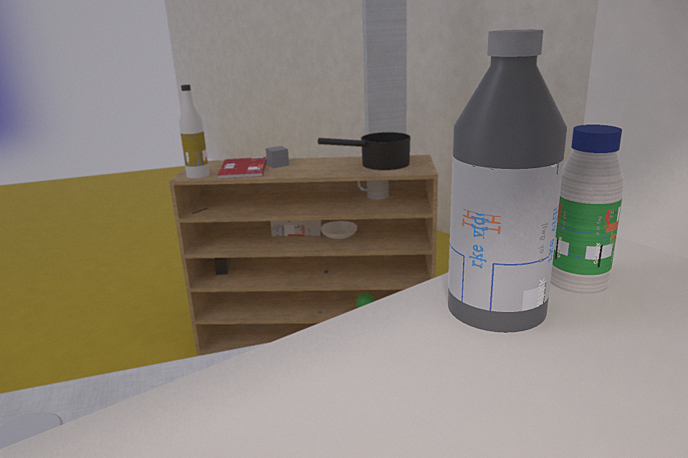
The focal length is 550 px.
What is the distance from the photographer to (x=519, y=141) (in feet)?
1.006

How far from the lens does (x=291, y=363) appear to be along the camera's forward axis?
33.0cm

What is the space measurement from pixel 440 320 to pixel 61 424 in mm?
367

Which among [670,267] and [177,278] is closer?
[670,267]

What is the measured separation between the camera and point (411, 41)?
2932 millimetres

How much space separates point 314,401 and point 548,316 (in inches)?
6.71

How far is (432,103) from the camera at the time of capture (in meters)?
2.942

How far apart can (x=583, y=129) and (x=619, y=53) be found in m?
0.122

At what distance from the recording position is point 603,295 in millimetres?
391

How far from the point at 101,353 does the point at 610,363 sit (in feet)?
7.031

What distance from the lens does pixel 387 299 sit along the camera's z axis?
0.398 m

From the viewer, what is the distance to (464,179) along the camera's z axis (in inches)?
13.08

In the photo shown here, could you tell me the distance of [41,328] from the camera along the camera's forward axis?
7.597ft

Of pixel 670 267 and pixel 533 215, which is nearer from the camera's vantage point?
pixel 533 215

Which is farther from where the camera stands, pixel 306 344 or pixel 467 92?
pixel 467 92

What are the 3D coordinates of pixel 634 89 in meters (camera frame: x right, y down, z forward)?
(0.233, -0.112, 0.443)

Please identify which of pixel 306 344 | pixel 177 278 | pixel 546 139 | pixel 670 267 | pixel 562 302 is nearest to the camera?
pixel 546 139

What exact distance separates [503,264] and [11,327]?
2524mm

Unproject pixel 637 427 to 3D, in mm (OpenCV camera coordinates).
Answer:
(143, 97, 269)

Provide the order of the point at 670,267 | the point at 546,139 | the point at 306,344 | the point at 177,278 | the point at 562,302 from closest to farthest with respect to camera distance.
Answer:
the point at 546,139 → the point at 306,344 → the point at 562,302 → the point at 670,267 → the point at 177,278

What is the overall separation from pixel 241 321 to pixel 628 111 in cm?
174.0

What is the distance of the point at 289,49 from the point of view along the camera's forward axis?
3705 millimetres

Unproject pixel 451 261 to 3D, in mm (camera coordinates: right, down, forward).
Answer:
(71, 22, 366)
